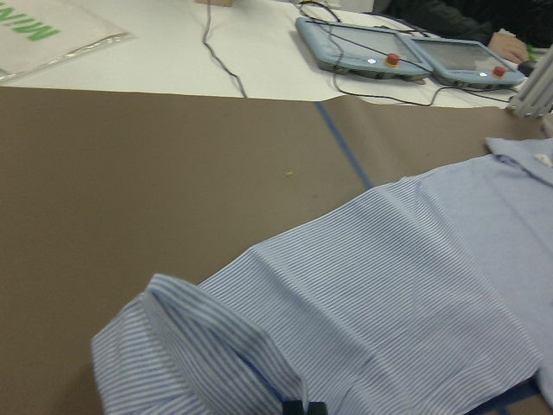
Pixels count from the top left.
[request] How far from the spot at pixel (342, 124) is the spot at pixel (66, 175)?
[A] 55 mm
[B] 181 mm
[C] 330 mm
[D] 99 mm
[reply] [C]
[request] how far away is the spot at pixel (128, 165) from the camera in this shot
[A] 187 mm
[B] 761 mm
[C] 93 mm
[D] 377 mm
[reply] [D]
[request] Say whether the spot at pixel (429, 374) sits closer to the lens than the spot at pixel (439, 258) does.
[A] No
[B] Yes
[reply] [B]
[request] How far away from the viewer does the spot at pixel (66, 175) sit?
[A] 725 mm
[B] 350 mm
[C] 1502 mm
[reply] [B]
